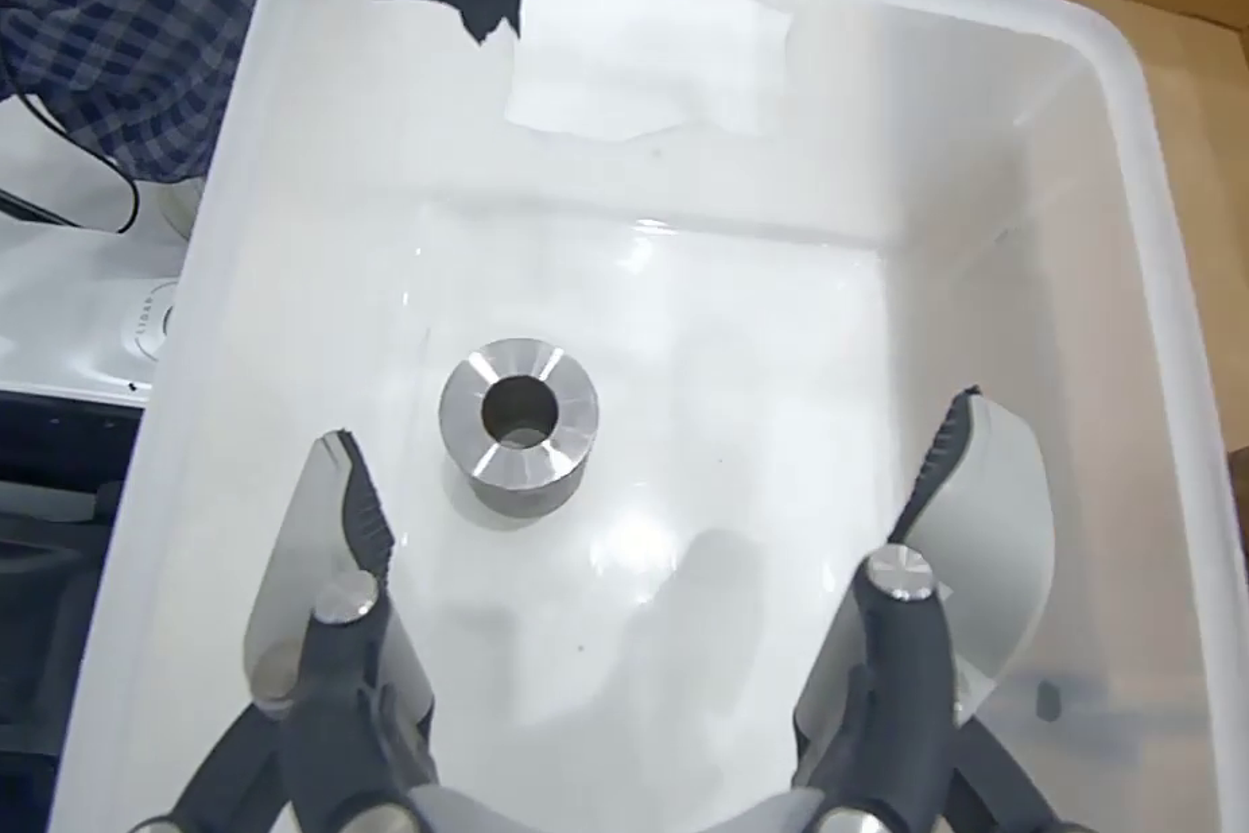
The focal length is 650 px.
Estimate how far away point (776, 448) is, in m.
0.214
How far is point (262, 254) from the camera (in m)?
0.119
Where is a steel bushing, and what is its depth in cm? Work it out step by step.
Pixel: (519, 423)
Edge pixels: (439, 427), (596, 427)
Apparent size = 596 - 439 = 157 px
Actual size ~ 3.7 cm
Distance from the camera = focal length * actual size / apparent size = 650 * 3.7 / 157 = 15.3 cm
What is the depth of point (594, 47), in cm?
16.3
